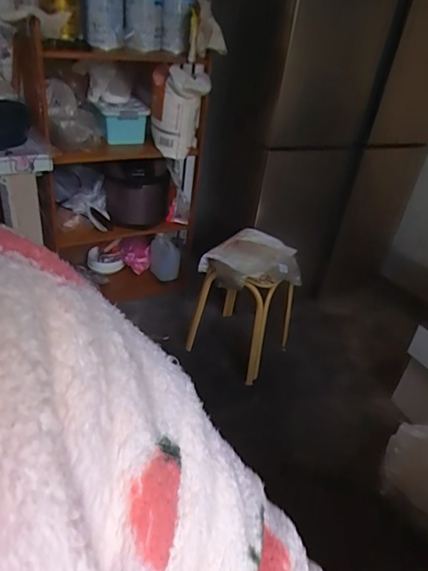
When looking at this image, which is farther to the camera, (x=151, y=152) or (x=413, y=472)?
(x=151, y=152)

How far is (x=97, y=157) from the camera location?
1.62 m

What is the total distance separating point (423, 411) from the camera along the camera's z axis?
5.315 ft

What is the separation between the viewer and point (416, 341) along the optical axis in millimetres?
1631

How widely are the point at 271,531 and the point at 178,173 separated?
5.926ft

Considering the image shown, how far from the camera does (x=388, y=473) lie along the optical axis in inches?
57.32

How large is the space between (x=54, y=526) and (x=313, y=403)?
188.9 cm

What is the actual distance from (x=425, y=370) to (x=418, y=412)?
164mm

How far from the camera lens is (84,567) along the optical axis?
0.15 metres

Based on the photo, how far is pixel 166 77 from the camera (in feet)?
5.17

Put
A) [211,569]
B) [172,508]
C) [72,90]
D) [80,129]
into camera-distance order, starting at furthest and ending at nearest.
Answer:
[72,90] > [80,129] > [211,569] > [172,508]

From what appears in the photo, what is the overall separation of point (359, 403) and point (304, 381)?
240 mm

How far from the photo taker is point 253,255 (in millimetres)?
1594

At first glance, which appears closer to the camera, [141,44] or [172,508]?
[172,508]

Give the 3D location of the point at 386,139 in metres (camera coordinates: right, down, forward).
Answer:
(0.739, -0.625, 1.914)

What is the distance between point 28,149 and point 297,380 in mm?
1396

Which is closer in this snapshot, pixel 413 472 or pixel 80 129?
pixel 413 472

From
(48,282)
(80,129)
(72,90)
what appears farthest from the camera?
(72,90)

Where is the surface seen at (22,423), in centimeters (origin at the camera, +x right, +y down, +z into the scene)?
(-5.8, 4.2, 13.7)

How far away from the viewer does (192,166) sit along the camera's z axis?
189.4 centimetres

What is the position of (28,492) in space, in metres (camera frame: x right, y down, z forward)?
(-0.057, 0.063, 0.136)

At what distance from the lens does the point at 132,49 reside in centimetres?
157.7

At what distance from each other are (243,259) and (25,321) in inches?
57.72
